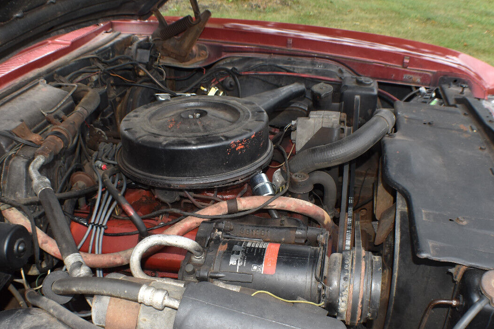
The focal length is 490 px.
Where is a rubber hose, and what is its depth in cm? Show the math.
Pixel: (180, 225)
Edge pixels: (7, 220), (320, 207)
Apparent span = √((320 − 7)² + (220 − 207)²) = 313 px
Real span ≈ 69.2 cm
Distance = focal length × real span / apparent span = 490 × 69.2 / 313 = 108.3 cm
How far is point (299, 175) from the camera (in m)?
1.19
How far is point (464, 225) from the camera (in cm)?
88.7
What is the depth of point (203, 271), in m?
0.96
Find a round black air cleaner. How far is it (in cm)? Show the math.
Pixel: (195, 142)
Edge pixels: (120, 148), (267, 136)
Apparent span = √((267 − 120)² + (148 − 136)²) = 147 px
Real span ≈ 33.2 cm
Distance = focal length × real span / apparent span = 490 × 33.2 / 147 = 110.7 cm
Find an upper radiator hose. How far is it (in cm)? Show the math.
Pixel: (345, 145)
Edge pixels: (292, 172), (394, 120)
Apparent span = √((394 − 292)² + (172 − 120)²) = 114 px
Real span ≈ 27.0 cm
Distance = focal length × real span / apparent span = 490 × 27.0 / 114 = 116.1 cm
